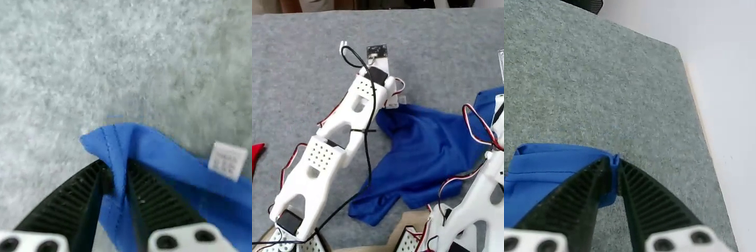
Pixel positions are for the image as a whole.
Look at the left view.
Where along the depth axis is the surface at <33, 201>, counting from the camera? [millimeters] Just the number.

136

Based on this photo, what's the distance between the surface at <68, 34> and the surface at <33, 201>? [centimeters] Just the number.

9

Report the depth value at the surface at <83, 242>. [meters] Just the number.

0.08

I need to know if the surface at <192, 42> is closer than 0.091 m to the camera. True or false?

False.

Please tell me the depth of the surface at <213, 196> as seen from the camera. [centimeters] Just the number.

13

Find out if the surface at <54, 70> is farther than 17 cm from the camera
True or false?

False.

